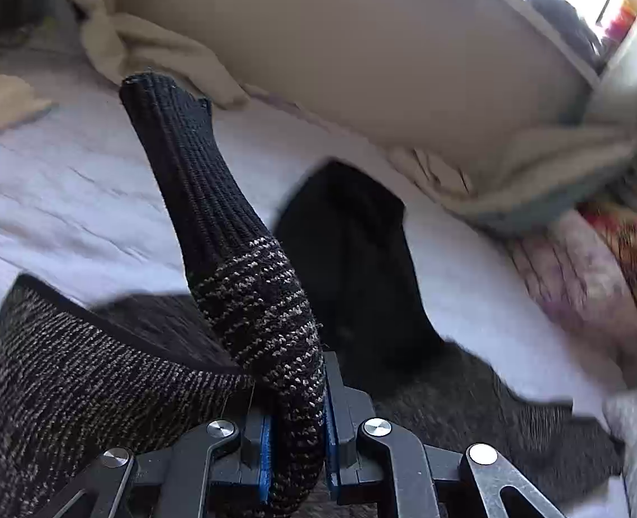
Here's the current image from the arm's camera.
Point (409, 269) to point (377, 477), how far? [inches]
Close to 14.3 inches.
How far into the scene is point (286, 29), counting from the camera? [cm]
Depth: 62.4 centimetres.
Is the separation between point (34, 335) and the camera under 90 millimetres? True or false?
false
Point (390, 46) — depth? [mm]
That's 648 millimetres.
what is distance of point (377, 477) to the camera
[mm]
Approximately 63 millimetres.
